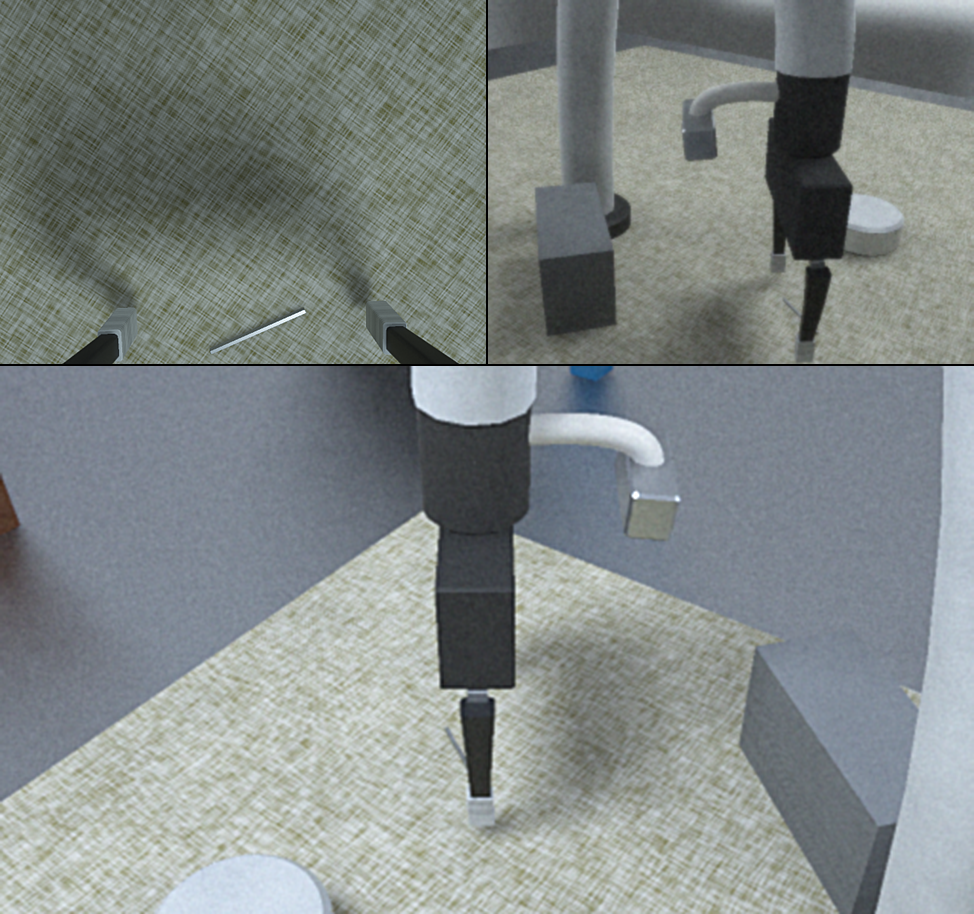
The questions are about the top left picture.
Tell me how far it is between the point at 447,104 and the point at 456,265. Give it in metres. approx. 0.078m
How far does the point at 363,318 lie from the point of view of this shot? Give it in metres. approx. 0.172m
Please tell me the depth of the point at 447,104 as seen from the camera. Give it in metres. approx. 0.160m
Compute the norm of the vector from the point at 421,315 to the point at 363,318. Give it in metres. approx. 0.029m
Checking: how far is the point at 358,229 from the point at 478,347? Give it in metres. approx. 0.088m
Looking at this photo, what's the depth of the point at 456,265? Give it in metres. approx. 0.169m
